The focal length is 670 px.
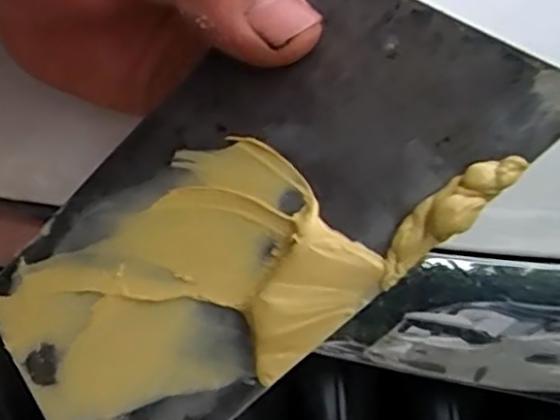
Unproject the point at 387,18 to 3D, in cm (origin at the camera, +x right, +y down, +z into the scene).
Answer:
(2.3, -4.2, 15.7)

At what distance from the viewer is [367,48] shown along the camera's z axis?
0.521 feet

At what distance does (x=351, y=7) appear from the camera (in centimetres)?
16.2

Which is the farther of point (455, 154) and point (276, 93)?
point (276, 93)

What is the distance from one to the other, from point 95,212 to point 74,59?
6.0 cm

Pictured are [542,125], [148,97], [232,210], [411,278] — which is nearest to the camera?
[542,125]

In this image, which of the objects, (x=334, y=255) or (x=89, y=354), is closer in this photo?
(x=334, y=255)

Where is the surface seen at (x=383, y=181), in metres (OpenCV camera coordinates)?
(0.022, -0.006, 0.149)

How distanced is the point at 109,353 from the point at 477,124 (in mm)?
100

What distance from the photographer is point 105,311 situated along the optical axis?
6.64 inches

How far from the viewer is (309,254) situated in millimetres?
146

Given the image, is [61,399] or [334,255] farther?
[61,399]

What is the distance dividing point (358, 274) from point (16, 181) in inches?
6.73

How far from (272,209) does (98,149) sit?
4.68 inches

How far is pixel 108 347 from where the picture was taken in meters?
0.166

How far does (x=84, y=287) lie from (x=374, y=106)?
3.37 inches

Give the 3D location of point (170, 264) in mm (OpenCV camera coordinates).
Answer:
(-27, 14, 164)

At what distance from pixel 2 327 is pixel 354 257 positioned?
102 mm

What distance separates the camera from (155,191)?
6.73 inches

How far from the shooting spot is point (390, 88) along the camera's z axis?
156 mm

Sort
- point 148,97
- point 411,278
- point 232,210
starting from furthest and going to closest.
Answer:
1. point 411,278
2. point 148,97
3. point 232,210

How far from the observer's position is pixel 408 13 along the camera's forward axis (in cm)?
15.7

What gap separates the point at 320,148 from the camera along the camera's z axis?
15.8 cm
